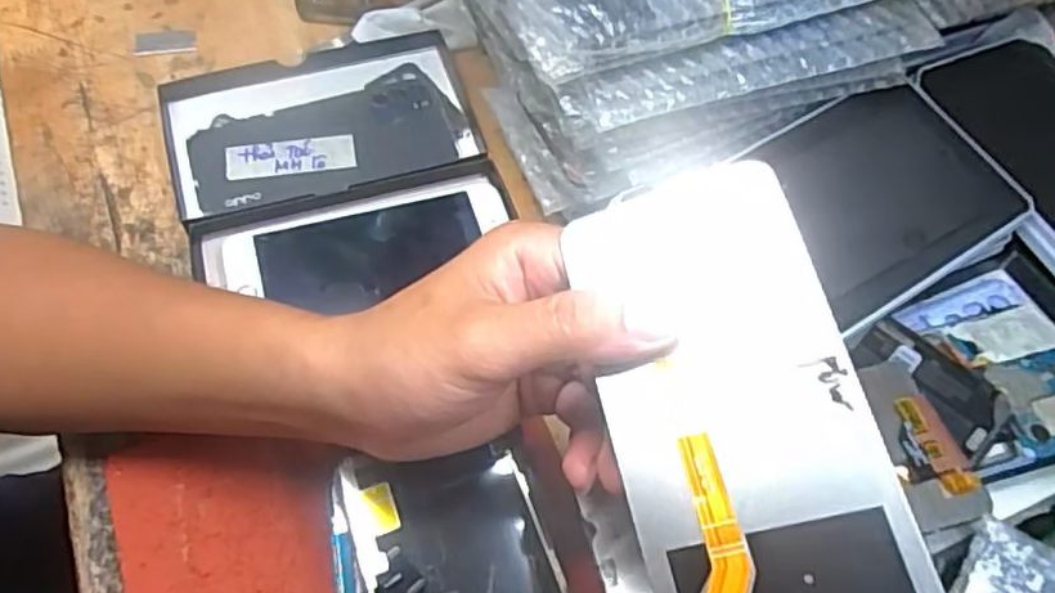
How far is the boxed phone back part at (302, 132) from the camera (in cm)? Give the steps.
Edge pixels: (168, 163), (463, 94)
Actual size ≈ 18.5 cm
Apparent size = √((463 − 168)² + (163 − 94)²) = 303 px
Focal length ≈ 780 px
Depth = focal length × actual size ÷ apparent size = 780 × 18.5 ÷ 303 = 47.6 cm
